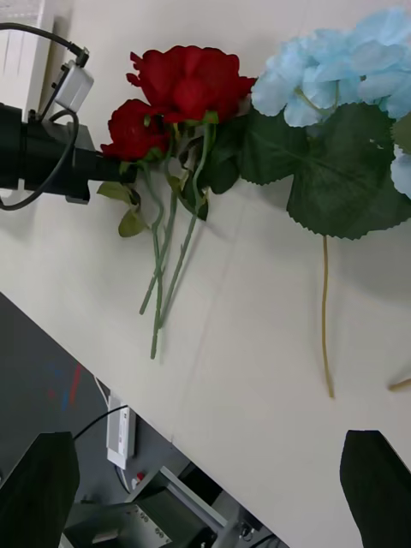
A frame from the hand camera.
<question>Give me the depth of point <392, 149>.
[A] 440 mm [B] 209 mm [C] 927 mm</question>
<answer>B</answer>
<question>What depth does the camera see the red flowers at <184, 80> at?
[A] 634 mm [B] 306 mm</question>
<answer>B</answer>
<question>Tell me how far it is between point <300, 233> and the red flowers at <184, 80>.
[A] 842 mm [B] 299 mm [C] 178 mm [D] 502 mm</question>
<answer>C</answer>
